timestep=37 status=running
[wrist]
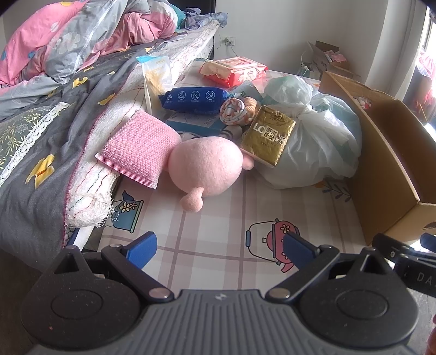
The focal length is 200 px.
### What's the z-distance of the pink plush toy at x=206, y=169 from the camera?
23.6 cm.

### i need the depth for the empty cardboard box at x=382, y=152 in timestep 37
22.6 cm.

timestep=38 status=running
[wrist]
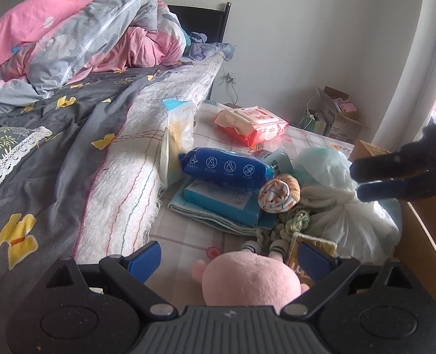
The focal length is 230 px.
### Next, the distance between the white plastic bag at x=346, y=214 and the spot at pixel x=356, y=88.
206.1 cm.

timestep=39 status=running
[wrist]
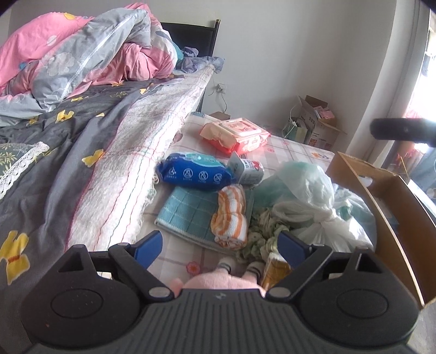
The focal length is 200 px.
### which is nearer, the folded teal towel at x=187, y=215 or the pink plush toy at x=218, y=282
The pink plush toy.

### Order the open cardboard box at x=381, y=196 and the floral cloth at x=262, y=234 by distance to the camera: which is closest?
The floral cloth.

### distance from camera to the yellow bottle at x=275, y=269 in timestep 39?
22.0 cm.

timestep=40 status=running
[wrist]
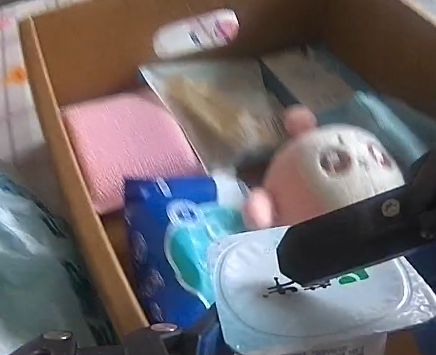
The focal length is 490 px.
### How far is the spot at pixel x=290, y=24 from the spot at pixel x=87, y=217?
31.9 cm.

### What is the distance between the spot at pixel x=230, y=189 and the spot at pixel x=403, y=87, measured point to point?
19.9 cm.

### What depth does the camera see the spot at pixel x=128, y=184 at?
32.3 cm.

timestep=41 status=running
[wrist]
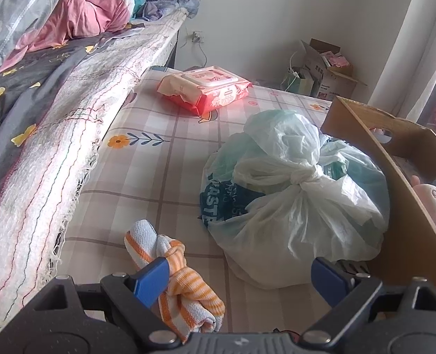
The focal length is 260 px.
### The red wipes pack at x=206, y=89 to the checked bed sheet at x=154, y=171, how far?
21.1 cm.

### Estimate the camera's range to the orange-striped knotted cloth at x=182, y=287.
20.3 cm.

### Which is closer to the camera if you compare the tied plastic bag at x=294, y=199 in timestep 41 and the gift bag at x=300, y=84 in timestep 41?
The tied plastic bag.

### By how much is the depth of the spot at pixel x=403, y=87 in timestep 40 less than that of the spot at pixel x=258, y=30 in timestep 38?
123.2 cm.

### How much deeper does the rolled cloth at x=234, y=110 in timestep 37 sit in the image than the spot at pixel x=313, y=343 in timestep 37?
26.0 cm.

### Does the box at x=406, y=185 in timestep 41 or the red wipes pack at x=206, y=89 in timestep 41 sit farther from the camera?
The red wipes pack.

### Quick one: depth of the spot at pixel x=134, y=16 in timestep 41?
116.4 cm.

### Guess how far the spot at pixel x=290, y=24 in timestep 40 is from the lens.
44.9 cm.

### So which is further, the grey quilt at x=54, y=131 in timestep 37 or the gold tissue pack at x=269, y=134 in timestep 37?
The grey quilt.

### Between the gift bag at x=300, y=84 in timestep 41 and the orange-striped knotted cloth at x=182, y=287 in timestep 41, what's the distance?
180.0 cm.

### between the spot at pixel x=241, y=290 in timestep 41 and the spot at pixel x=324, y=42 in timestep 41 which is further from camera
The spot at pixel x=324, y=42 in timestep 41.

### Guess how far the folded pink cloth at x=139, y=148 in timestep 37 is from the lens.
24.4 cm.

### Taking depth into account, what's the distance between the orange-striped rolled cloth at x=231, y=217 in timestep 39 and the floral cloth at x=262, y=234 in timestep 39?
5.3 cm.

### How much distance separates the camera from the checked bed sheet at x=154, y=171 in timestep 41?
36.4 cm.

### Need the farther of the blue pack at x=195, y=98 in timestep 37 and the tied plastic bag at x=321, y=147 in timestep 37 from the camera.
The blue pack.

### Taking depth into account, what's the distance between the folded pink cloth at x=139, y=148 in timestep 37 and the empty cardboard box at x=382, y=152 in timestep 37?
34.2 cm.

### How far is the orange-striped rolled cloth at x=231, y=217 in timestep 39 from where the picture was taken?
28.3 cm.

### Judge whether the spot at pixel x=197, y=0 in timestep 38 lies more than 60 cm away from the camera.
Yes.

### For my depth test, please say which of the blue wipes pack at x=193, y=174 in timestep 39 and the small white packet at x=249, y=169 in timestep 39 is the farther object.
The small white packet.

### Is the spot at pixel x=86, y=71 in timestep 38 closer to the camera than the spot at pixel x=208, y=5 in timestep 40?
No.

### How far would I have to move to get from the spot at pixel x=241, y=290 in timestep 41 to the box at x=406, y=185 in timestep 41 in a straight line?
22.4 cm.

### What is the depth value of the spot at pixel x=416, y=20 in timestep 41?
107.6 cm.

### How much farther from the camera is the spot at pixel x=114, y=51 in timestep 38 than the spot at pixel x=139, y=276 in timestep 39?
77.1 cm.

